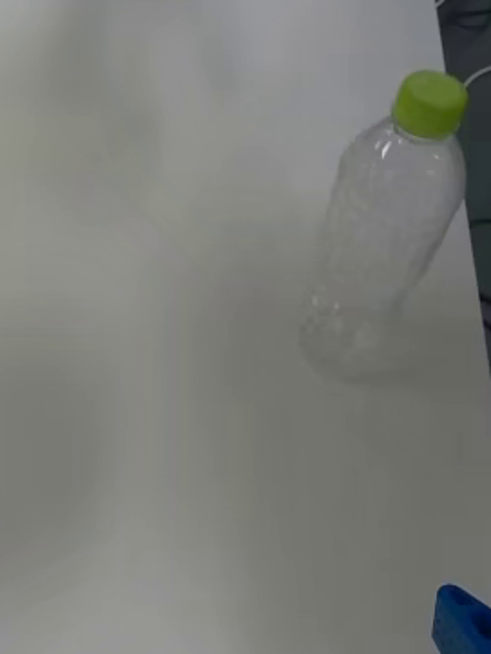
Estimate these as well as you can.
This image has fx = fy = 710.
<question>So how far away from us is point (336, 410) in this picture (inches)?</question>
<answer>18.8in</answer>
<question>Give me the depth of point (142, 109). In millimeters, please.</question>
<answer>634mm</answer>
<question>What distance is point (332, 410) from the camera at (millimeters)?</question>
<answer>476mm</answer>
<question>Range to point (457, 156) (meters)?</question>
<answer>0.369m</answer>
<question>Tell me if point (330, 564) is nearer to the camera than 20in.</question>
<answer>yes</answer>
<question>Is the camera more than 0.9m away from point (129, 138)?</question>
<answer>no</answer>
